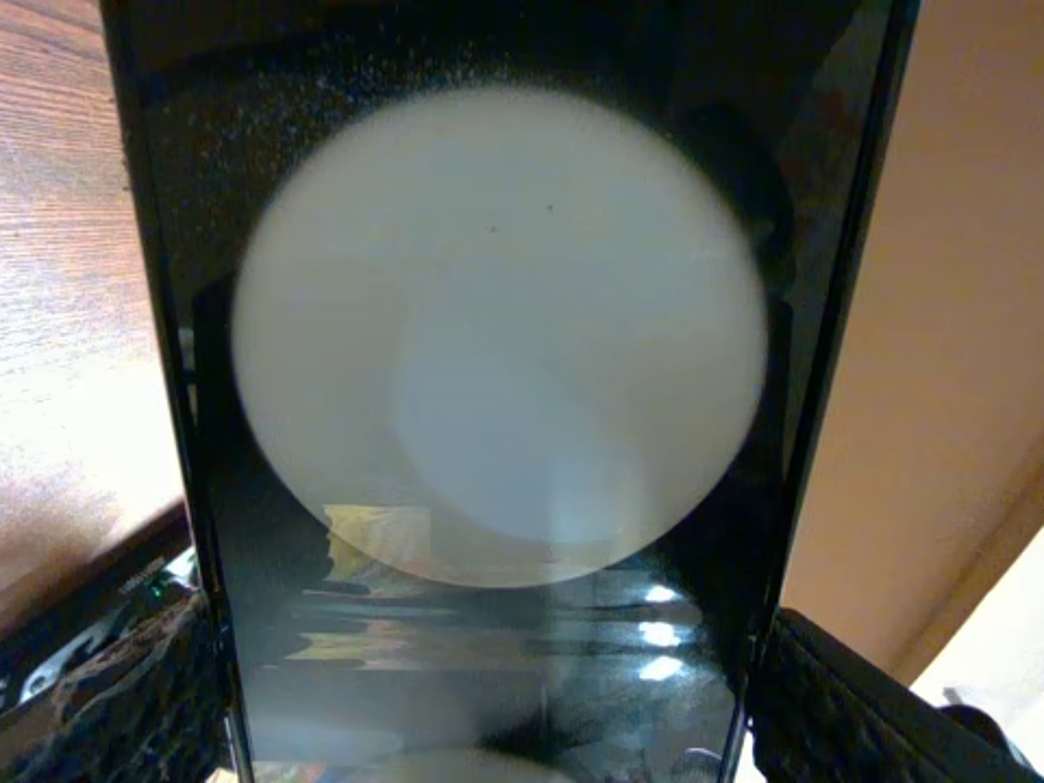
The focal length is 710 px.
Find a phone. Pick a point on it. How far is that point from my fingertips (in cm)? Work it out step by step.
Where the fingertips would meet: at (495, 643), depth ≈ 9.5 cm
Phone: at (503, 205), depth ≈ 7.1 cm
Ahead = object depth − fingertip depth = 7.1 − 9.5 = -2.4 cm
Right of the fingertips ≈ 0.1 cm
Down from the fingertips ≈ -5.3 cm
Distance = √(ahead² + right² + down²) = √((-2.4)² + 0.1² + (-5.3)²) = 5.8 cm
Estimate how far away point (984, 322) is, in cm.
80.2
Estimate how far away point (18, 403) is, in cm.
31.3
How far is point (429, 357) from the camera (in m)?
0.08
